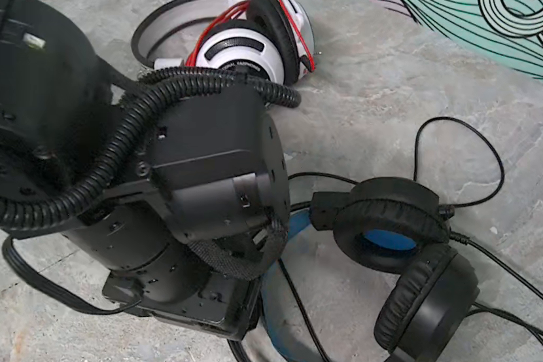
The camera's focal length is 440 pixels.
Which edge of the photo, left or right, is the black ear cup near (429,302) nearer to?
=> Right.
For a loop over y counting up from 0 in top-left-origin pixel coordinates, which is reached first, the black ear cup near (429,302) or the white headphones near (259,35)?
=> The white headphones.
Imagine looking back at the camera from the far side of the scene. Would the black ear cup near (429,302) be on your left or right compared to the white headphones near (259,35)?
=> Left.
If y grows downward from the top of the photo, does the black ear cup near (429,302) have a smaller y than the white headphones near (259,35)?
=> No.
